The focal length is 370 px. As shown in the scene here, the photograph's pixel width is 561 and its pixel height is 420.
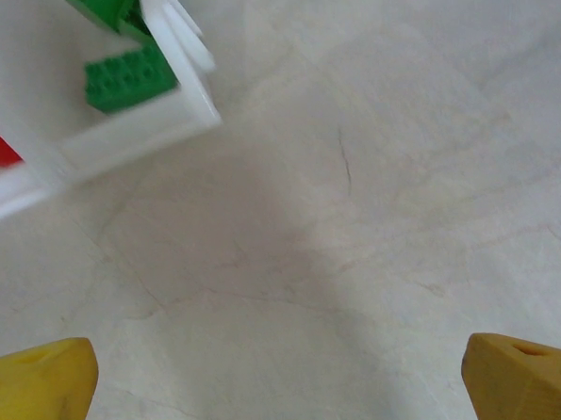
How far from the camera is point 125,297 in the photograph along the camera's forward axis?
262mm

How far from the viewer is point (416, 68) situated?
0.226m

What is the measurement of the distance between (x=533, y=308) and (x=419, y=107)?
0.126 metres

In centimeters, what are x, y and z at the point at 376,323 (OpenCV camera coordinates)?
(5.5, 6.6, 21.3)

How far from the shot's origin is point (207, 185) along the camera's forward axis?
0.255m

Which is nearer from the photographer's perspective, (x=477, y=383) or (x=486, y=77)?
(x=477, y=383)

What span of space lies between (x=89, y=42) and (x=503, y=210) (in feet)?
1.055

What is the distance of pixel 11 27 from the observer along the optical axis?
229mm

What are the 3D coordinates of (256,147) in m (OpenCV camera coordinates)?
(-0.016, -0.042, 0.249)

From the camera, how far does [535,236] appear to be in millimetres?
197

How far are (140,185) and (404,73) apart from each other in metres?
0.195

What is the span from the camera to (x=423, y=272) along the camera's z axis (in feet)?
0.688

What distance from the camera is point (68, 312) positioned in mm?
275

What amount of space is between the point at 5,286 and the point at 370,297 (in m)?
0.290

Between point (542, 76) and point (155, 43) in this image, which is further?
point (155, 43)

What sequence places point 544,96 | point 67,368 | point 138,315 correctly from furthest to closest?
point 138,315 → point 544,96 → point 67,368

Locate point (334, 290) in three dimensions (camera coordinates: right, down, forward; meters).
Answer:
(0.032, 0.048, 0.222)

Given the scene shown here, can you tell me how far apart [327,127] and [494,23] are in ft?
0.364

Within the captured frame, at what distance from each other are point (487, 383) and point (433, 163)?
0.503 ft

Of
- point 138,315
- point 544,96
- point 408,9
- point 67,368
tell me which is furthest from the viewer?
point 138,315

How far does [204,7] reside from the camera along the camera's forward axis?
0.904ft

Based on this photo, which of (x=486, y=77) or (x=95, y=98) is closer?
(x=486, y=77)

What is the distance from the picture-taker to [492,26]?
0.712 feet
